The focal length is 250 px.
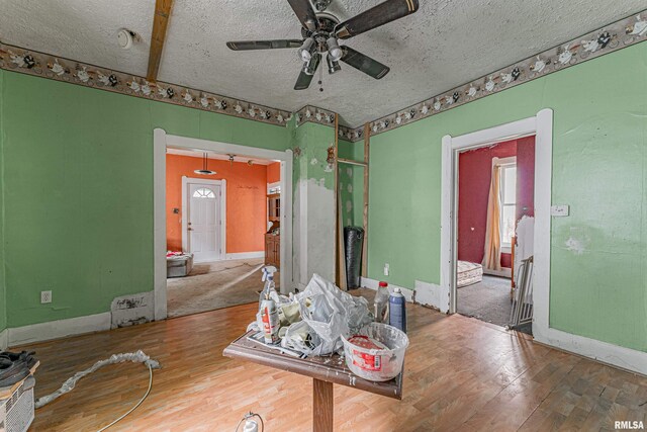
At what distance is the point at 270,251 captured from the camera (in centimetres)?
597

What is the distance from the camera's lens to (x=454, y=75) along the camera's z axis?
2.76 meters

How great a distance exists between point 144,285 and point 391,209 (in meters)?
3.33

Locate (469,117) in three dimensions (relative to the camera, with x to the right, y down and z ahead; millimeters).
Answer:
(1681, -1129, 2922)

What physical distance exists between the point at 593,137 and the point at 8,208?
5.14m

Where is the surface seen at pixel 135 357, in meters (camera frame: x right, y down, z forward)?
(-1.56, 1.17, 2.11)

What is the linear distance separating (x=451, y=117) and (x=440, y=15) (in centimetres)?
137

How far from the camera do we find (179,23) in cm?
204

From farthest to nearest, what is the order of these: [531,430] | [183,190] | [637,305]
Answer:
1. [183,190]
2. [637,305]
3. [531,430]

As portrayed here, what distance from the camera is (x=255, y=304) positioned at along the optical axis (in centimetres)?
348

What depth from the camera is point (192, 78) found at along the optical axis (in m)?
2.87

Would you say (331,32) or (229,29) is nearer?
(331,32)

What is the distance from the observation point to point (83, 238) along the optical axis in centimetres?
260

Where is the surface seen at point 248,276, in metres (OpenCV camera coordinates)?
(-1.51, 1.22, 5.09)

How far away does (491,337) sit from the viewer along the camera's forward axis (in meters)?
2.51

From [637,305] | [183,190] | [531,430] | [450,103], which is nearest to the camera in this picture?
[531,430]

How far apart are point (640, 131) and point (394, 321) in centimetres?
249

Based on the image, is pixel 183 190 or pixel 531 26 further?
pixel 183 190

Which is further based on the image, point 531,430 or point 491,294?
point 491,294

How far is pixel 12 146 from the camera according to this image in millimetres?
2312

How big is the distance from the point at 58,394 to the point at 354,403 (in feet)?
6.40

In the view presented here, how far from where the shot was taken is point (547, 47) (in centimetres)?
230

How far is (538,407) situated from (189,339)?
2.79m
